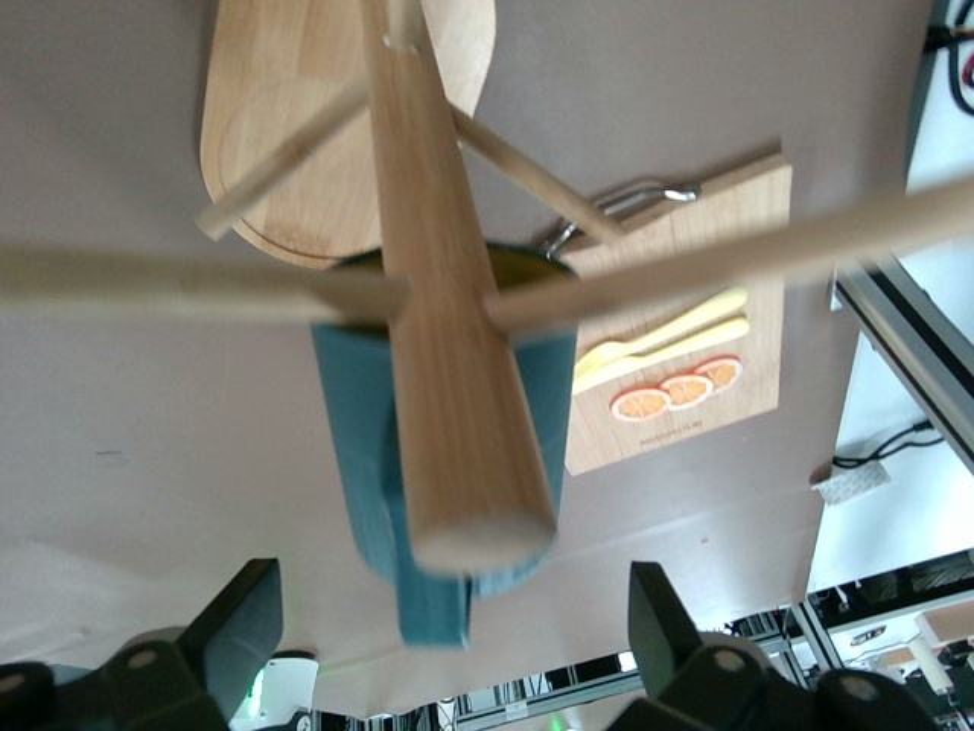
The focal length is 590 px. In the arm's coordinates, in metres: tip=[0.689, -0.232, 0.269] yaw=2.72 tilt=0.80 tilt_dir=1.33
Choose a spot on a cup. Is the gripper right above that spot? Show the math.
Cup: at (367, 459)
Spot straight below the gripper: (454, 595)
Error right in the image ≈ -0.017 m
Error up in the image ≈ 0.037 m
Image right, in the arm's axes = (cos(yaw), sin(yaw)) = (cos(2.72), sin(2.72)) = (-0.912, 0.409)
Image up, in the arm's axes = (-sin(yaw), cos(yaw)) = (-0.409, -0.912)
Move = error right × image right + error up × image up = -0.017 × (-0.912, 0.409) + 0.037 × (-0.409, -0.912) = (0.000, -0.041) m
Goal = tip + move = (0.689, -0.232) + (0.000, -0.041) = (0.689, -0.273) m
Length of the move = √(0.000² + (-0.041)²) = 0.041 m
Lined up (within 0.02 m)? 0.041 ≥ 0.02, so no
